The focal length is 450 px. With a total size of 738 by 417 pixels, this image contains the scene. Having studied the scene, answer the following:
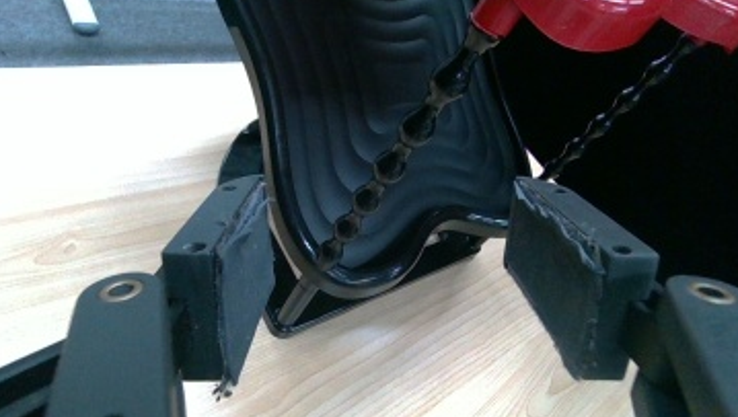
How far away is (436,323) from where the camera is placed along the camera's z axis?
1.449 feet

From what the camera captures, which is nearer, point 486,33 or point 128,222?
point 486,33

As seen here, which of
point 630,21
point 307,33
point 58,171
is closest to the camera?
point 630,21

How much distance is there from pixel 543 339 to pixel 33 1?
1610 mm

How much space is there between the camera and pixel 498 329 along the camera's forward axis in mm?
473

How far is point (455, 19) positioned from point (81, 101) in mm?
363

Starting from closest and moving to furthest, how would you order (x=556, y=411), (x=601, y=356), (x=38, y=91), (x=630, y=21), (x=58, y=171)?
(x=601, y=356) → (x=630, y=21) → (x=58, y=171) → (x=38, y=91) → (x=556, y=411)

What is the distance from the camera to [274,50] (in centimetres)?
30.6

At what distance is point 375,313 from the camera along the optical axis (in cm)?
41.7

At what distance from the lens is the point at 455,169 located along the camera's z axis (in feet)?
1.33

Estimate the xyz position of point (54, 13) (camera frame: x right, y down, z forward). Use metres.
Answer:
(-0.930, -0.577, 1.302)

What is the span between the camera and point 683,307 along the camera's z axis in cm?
6.7

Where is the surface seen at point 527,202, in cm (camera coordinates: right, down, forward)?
(3.6, -0.1, 10.2)

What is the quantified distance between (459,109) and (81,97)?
360mm

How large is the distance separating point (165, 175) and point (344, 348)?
22.7 cm

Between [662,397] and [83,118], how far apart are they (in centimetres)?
47.2

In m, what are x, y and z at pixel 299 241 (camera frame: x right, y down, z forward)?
(-0.045, 0.021, 0.289)

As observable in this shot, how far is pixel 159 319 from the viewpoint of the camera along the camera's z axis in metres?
0.07

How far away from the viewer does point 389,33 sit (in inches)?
14.95

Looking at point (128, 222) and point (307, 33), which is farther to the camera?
point (128, 222)

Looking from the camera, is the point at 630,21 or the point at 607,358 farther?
the point at 630,21

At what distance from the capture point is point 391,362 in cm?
39.5

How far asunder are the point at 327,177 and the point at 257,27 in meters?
0.11
